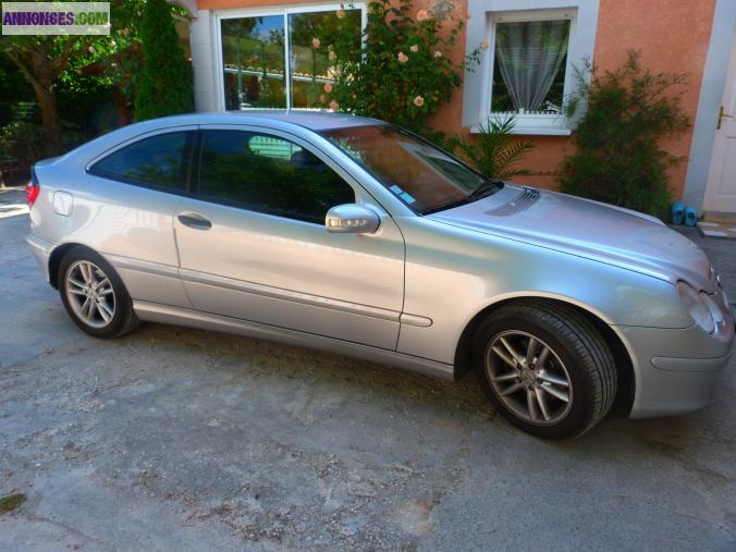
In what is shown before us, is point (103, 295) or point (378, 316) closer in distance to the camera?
point (378, 316)

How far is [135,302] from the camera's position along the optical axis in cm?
365

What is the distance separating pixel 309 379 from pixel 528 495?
1.42m

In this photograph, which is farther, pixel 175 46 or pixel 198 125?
pixel 175 46

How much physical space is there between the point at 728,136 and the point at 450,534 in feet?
20.9

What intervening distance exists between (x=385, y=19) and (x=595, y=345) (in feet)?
20.1

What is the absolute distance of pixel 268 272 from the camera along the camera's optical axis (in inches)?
123

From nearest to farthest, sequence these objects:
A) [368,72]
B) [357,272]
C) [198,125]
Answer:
[357,272], [198,125], [368,72]

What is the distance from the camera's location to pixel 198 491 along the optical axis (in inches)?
95.0

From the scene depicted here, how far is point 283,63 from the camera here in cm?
906

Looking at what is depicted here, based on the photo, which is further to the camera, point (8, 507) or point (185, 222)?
point (185, 222)

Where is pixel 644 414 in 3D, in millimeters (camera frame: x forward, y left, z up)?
(2575, -1221, -612)

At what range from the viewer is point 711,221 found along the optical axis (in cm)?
676

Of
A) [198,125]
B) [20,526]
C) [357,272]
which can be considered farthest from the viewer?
[198,125]

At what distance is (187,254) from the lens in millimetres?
3329

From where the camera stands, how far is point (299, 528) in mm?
2219

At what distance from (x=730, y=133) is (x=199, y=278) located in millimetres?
6268

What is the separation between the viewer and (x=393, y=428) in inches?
113

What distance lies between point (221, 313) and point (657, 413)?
90.7 inches

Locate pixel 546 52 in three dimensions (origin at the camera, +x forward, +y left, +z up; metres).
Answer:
(7.16, -2.19, 2.74)

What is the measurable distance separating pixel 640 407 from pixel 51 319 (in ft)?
12.7

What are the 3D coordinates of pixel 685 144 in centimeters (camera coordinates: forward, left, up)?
(657, -358, 149)

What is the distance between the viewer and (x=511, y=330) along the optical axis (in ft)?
8.74
